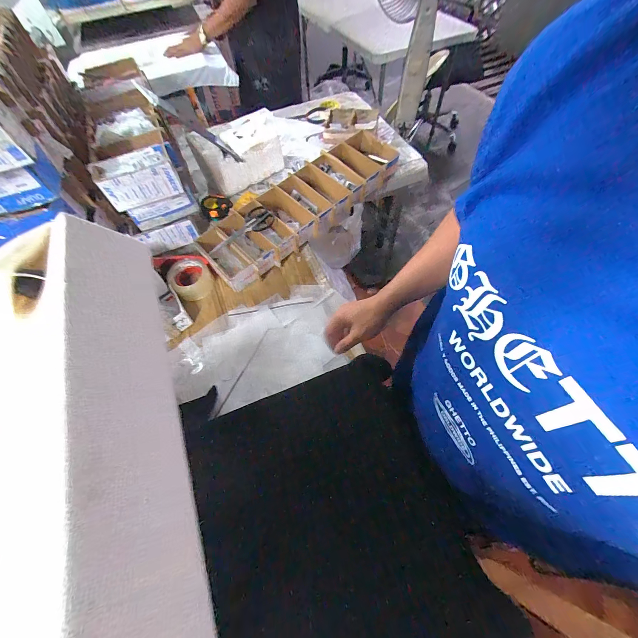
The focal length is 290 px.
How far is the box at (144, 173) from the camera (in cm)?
63.7
